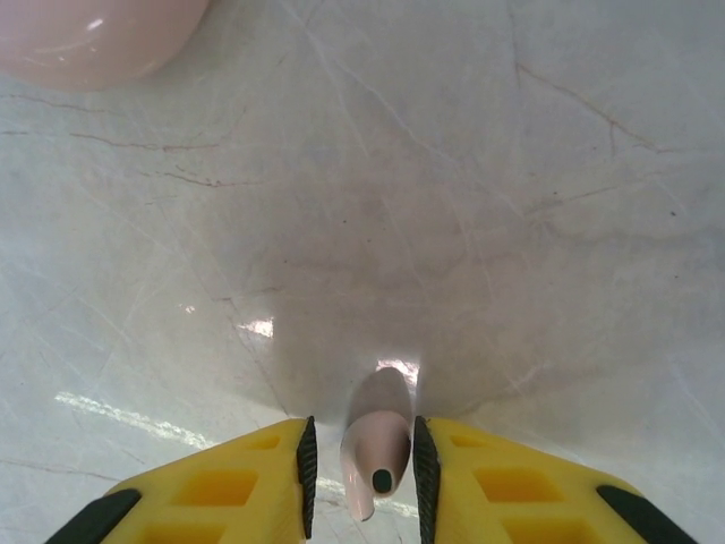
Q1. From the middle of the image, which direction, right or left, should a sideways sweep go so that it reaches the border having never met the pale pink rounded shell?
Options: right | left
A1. right

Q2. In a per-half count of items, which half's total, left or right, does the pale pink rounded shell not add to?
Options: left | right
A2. right

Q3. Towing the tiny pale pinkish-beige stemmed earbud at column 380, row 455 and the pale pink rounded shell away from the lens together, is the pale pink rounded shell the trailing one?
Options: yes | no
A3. yes

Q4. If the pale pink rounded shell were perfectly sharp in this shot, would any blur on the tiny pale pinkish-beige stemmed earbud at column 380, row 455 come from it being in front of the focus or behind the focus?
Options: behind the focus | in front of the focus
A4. behind the focus

